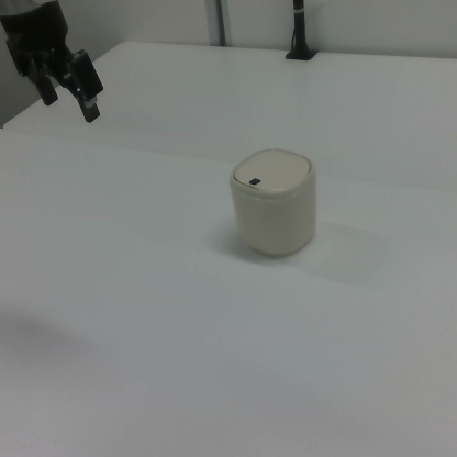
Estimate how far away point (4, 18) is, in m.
0.81
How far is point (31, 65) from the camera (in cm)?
87.5
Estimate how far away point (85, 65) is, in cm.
83.1
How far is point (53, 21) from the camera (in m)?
0.81
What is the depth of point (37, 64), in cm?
87.3
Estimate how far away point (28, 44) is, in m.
0.82
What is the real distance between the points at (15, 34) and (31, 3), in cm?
5.0
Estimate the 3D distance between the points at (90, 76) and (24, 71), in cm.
13.5
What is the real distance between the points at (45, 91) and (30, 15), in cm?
15.3
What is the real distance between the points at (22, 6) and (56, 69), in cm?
9.9
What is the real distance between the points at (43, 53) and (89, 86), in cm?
7.1
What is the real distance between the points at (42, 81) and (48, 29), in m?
0.13
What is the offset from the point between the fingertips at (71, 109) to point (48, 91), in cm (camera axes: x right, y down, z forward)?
-3.5, -2.7, 1.4
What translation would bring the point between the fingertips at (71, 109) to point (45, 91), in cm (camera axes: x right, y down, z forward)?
-3.9, -2.6, 1.0
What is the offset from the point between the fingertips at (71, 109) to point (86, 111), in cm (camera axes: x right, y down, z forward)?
2.8, 0.9, -4.5
